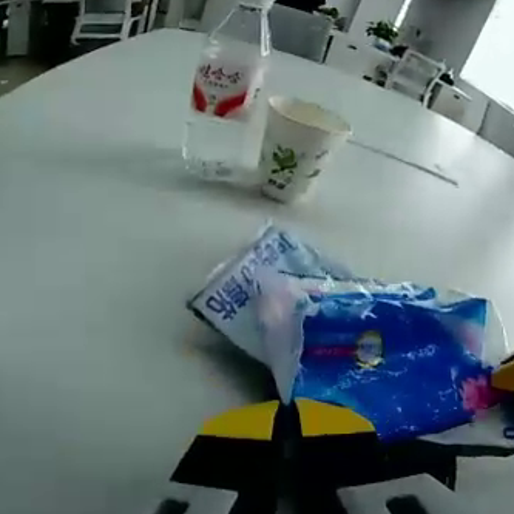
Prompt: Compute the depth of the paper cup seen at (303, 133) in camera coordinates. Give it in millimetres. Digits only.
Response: 236

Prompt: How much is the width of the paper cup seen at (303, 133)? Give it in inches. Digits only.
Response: 2.2

